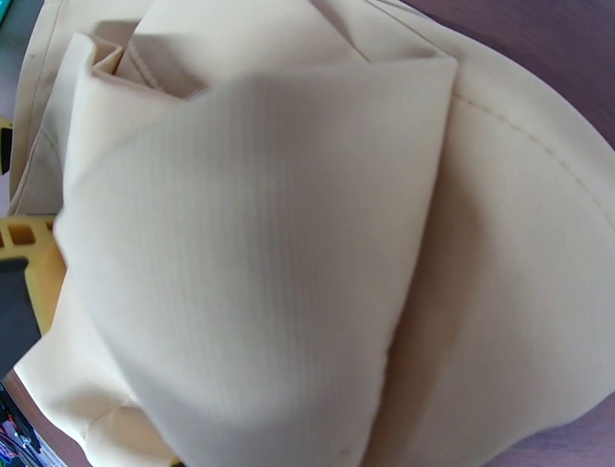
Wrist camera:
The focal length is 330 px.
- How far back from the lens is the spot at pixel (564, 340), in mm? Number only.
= 63
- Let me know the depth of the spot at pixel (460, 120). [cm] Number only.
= 6.3
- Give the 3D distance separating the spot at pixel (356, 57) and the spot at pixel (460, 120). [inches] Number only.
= 1.1
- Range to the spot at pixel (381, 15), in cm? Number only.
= 6.1
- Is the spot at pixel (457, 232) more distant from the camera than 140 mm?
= nope
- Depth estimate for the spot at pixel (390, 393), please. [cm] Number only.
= 8.4
